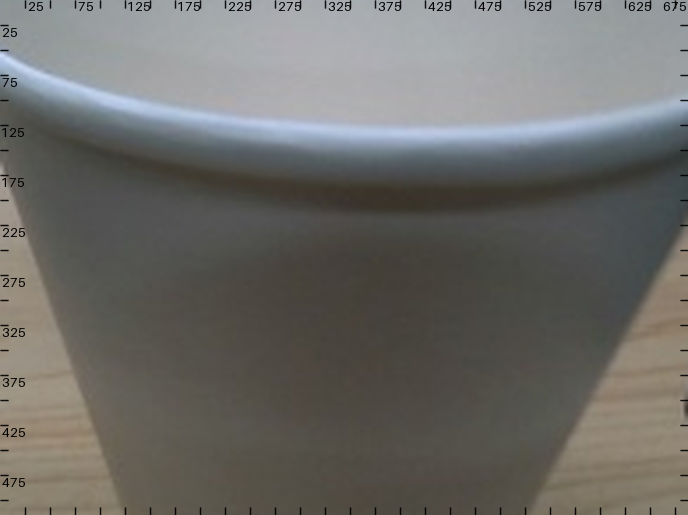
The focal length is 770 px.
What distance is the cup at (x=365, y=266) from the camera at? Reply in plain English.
I'd say 0.056 m.
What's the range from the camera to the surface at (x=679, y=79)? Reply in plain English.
Around 0.093 m.
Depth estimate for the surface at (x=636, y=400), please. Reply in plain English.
Maybe 0.187 m.
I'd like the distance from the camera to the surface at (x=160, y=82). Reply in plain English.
Maybe 0.114 m.
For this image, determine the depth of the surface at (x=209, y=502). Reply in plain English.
I'd say 0.090 m.
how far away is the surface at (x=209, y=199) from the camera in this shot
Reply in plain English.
The depth is 0.056 m.
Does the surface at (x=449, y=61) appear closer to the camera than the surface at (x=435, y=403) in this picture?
Nope.
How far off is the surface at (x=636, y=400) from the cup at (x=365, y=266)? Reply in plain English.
roughly 0.150 m
